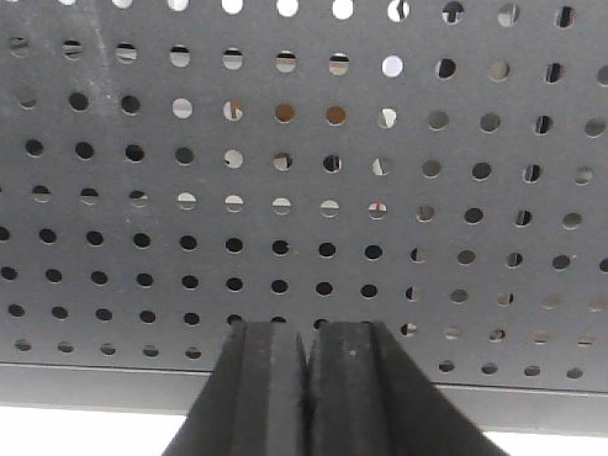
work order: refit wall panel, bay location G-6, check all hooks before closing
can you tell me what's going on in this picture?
a dark grey panel full of round holes takes up most of the view, with a plain strip along its bottom edge and a bright white area below. a pair of dark gripper fingers pokes in from the bottom, right in front of the panel. nothing is being held that i can see.
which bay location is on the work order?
bay G-6
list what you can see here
a grey panel with holes, a pair of dark gripper fingers and a white surface at the bottom.
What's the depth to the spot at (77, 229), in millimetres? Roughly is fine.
208 millimetres
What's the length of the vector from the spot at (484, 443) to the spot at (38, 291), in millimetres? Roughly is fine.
187 millimetres
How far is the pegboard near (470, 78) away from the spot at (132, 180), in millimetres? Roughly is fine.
111 millimetres
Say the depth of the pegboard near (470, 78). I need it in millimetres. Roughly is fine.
182 millimetres
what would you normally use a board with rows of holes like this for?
hanging tools and small items on hooks
